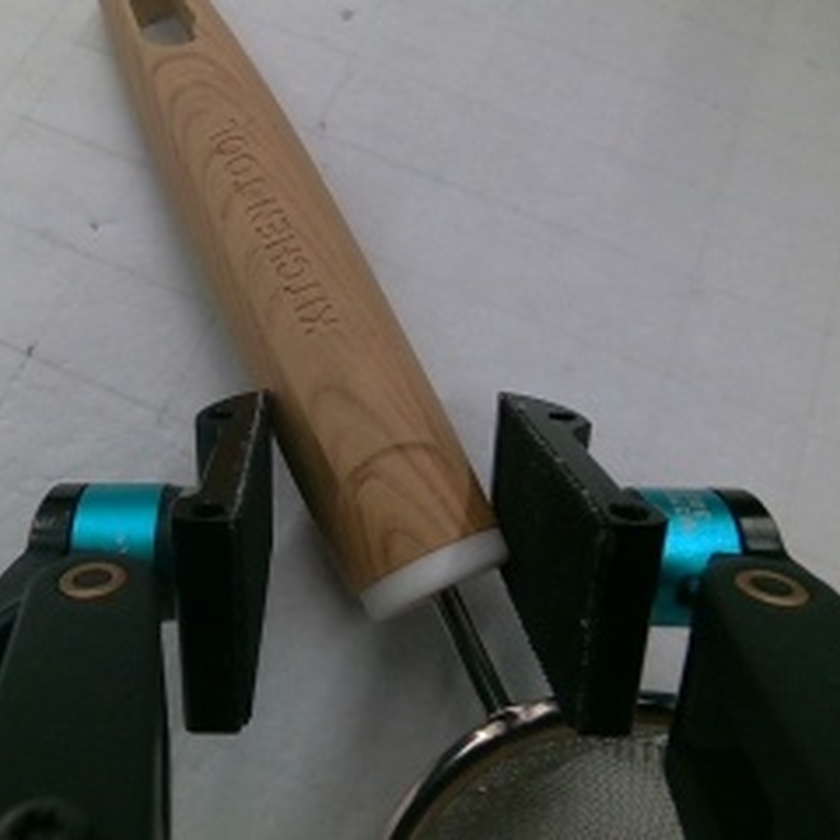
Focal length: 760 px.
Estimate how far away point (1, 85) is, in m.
0.137
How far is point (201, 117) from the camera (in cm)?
12.1
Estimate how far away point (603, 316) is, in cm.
12.8
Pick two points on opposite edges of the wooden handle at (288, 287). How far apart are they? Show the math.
Real size ≈ 2.1 cm
Edge pixels: (230, 315), (360, 254)
Size in pixels = √((360 − 230)² + (315 − 254)²) = 144 px
